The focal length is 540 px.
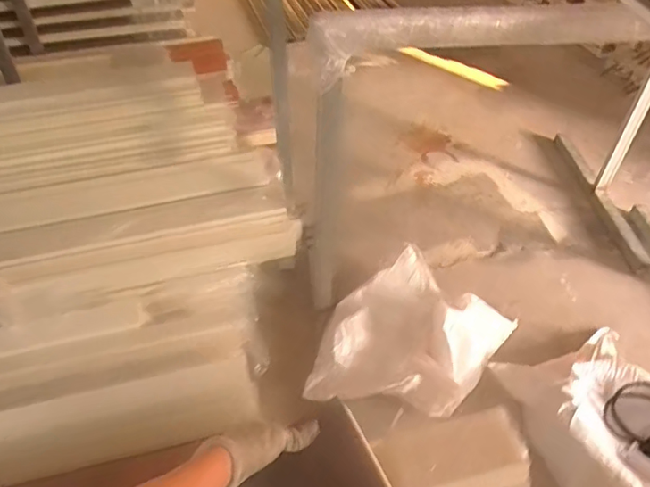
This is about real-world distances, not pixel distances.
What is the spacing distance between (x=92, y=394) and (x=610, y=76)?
8.210 ft

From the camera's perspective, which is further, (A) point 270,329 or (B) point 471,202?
(B) point 471,202

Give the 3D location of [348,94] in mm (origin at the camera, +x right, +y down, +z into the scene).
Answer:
(98, -617, 2237)

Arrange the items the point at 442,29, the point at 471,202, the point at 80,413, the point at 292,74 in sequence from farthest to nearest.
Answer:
the point at 471,202, the point at 292,74, the point at 80,413, the point at 442,29

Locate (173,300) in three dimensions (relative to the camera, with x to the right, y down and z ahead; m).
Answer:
(-0.385, 0.144, 1.381)

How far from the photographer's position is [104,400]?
3.962 ft

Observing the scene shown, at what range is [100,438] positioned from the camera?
1225 mm

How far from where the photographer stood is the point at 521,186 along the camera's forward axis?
2071 mm

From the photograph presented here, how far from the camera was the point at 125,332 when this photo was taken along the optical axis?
4.415 feet

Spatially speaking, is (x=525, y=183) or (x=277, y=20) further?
(x=525, y=183)

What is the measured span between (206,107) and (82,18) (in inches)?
29.83

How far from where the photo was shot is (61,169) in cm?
161.9

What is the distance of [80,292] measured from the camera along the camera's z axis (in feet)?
4.48

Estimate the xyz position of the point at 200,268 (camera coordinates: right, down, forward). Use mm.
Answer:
(-321, 66, 1399)

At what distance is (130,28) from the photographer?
73.37 inches

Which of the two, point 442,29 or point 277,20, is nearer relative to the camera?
point 442,29

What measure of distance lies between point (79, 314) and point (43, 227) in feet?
1.25

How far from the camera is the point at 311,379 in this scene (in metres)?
1.42

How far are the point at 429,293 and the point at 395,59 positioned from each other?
4.207 ft

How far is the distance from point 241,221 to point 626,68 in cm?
207.9

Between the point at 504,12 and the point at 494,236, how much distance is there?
1024 mm

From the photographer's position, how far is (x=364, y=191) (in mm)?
2001

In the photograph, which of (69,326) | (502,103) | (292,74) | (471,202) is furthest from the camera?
(502,103)
